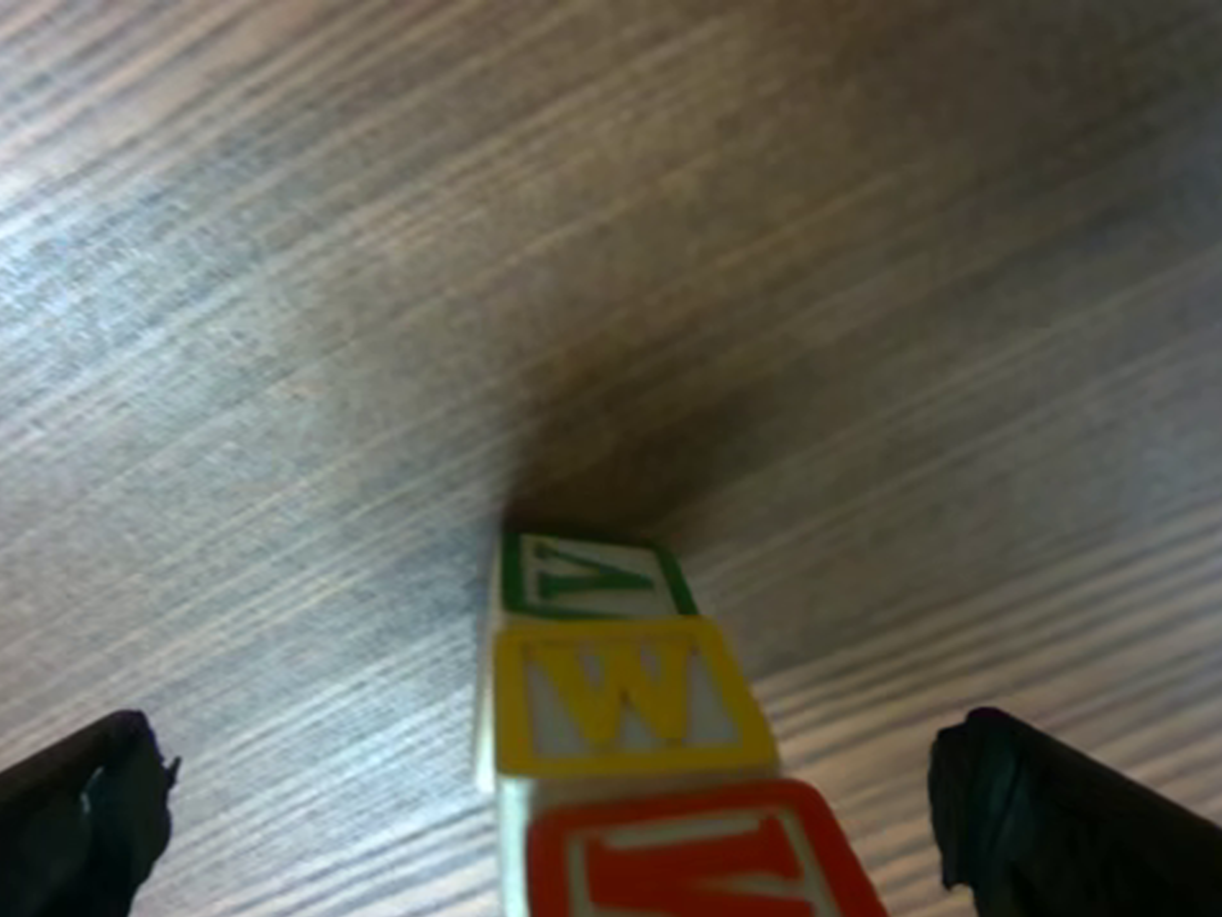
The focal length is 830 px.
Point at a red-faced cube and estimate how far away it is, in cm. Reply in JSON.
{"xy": [726, 854], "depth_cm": 7.9}
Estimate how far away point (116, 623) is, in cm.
14.3
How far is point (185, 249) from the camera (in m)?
0.123
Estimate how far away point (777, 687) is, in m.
0.154
